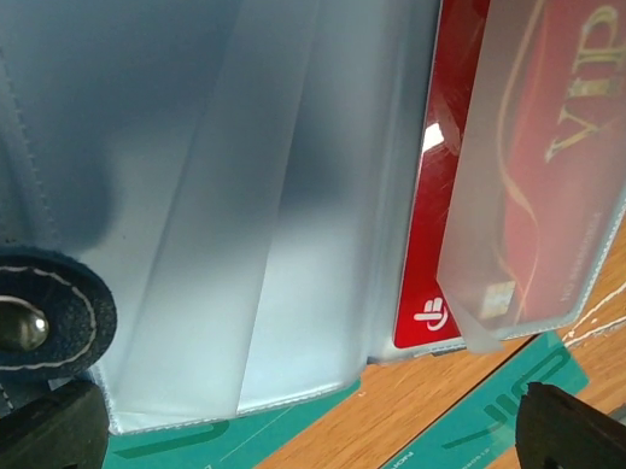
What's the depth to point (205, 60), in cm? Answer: Approx. 6.7cm
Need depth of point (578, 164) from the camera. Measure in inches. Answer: Approx. 4.0in
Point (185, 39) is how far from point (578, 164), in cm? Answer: Approx. 8.4cm
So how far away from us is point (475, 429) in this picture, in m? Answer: Approx. 0.172m
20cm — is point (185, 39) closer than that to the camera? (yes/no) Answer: Yes
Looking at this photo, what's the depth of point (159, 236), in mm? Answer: Approx. 78mm
